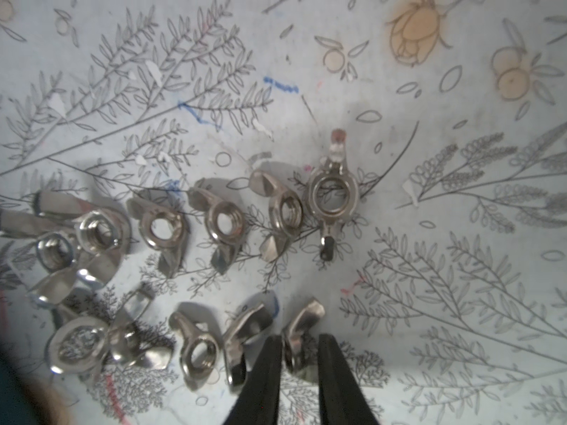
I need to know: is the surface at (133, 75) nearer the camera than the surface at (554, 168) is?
No.
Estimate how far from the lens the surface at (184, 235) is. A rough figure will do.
0.10 metres.
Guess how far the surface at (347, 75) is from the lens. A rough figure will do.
0.09 metres.
